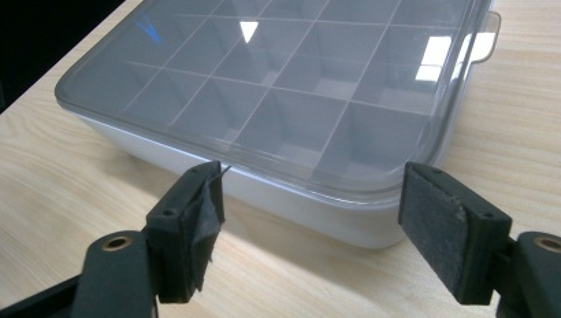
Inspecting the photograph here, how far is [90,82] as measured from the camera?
260mm

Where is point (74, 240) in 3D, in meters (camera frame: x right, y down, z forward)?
(-0.191, 0.076, 0.277)

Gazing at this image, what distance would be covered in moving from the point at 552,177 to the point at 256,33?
0.244 m

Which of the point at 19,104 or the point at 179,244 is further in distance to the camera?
the point at 19,104

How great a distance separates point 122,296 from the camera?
0.052 meters

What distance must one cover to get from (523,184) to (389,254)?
10.0cm

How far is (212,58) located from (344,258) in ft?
0.639

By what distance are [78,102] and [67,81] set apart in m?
0.035

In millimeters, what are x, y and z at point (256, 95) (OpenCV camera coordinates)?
(-18, -48, 224)

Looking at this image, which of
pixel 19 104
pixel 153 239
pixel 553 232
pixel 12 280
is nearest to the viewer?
pixel 153 239

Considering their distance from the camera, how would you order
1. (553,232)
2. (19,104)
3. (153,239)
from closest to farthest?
1. (153,239)
2. (553,232)
3. (19,104)

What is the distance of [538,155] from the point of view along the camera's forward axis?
0.655ft

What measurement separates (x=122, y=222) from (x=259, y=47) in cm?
19.9

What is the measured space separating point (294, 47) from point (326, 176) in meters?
0.141

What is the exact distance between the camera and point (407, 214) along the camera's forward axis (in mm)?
96

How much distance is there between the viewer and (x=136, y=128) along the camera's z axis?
203mm

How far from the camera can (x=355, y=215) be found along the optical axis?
0.473 ft

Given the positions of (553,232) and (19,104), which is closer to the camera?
(553,232)

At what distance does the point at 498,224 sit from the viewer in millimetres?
65

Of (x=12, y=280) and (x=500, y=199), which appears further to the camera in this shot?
(x=12, y=280)

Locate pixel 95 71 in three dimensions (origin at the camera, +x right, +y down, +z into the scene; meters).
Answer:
(-0.165, -0.078, 0.266)

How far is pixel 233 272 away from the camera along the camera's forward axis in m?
0.219

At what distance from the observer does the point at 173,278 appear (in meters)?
0.070
